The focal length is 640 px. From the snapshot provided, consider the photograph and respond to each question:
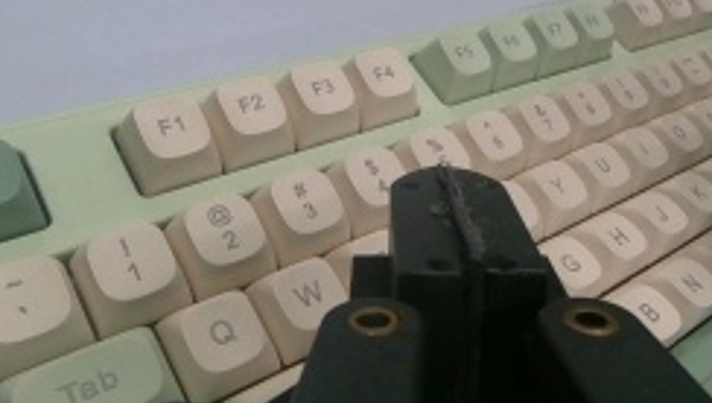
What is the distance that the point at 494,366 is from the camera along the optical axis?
0.259 ft

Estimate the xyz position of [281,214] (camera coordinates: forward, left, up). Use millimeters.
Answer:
(132, 15, -3)

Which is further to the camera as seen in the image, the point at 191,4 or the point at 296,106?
the point at 191,4

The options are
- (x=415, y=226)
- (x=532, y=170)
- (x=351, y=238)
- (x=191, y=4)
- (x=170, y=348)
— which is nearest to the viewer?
(x=415, y=226)

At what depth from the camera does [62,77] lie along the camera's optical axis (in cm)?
19.0

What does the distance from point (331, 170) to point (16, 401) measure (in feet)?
0.250

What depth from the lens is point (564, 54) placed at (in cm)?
19.5

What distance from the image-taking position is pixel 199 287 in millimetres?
123

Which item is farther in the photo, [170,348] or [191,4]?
[191,4]

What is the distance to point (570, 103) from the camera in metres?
0.179

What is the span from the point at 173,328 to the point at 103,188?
1.46 inches

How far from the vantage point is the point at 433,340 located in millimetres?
80

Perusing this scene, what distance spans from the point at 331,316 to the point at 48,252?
0.241 feet

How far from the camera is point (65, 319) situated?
10.9 cm

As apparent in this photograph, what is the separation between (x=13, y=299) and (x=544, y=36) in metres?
0.157

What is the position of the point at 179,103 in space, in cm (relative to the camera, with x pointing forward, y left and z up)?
(13.9, 3.8, 2.1)

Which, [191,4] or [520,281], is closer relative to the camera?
[520,281]

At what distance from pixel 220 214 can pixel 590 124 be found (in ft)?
0.358

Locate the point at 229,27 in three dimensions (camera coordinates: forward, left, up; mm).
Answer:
(222, 44, 60)

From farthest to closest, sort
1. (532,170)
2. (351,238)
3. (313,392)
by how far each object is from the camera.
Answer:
1. (532,170)
2. (351,238)
3. (313,392)

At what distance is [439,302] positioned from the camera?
79mm

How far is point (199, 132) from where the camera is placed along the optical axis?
0.450 feet

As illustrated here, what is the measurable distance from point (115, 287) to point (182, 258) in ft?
0.048
